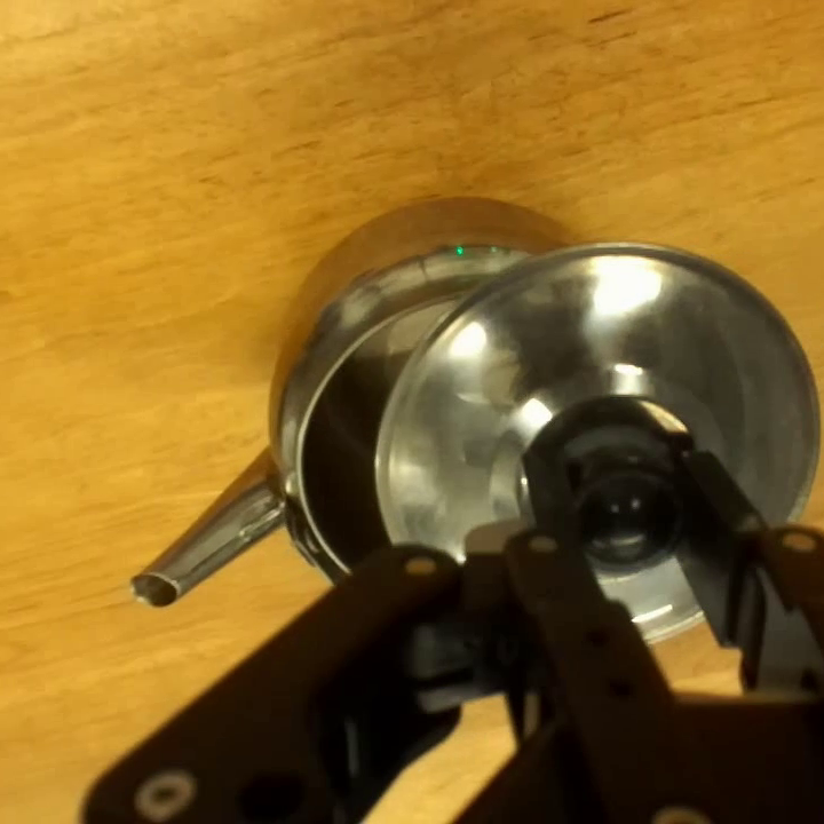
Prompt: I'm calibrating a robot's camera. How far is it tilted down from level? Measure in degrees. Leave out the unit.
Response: 63

